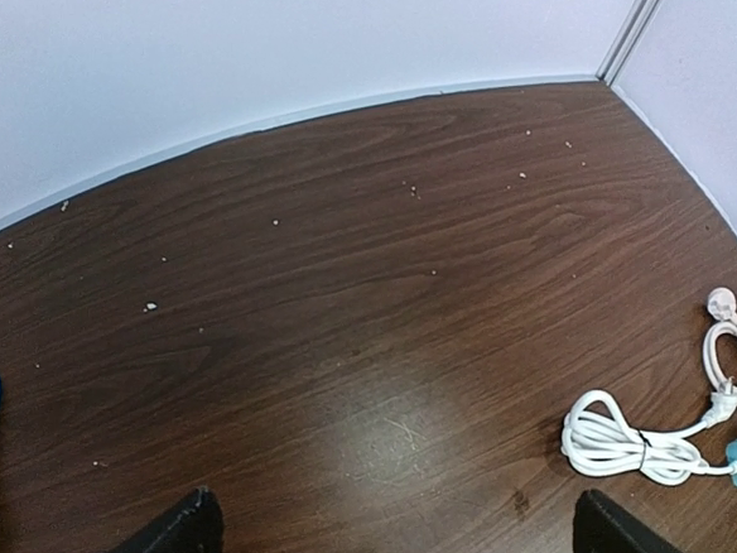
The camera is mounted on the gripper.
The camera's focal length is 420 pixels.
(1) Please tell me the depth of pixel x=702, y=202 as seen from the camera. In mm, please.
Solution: 493 mm.
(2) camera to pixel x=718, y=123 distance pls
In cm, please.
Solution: 48.6 cm.
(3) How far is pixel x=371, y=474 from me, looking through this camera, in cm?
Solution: 29.0 cm.
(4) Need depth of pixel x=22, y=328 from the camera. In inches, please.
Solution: 12.4 in.
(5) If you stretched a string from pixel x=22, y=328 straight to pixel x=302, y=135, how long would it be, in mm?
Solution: 360 mm.
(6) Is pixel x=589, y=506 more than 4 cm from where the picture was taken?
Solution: Yes.
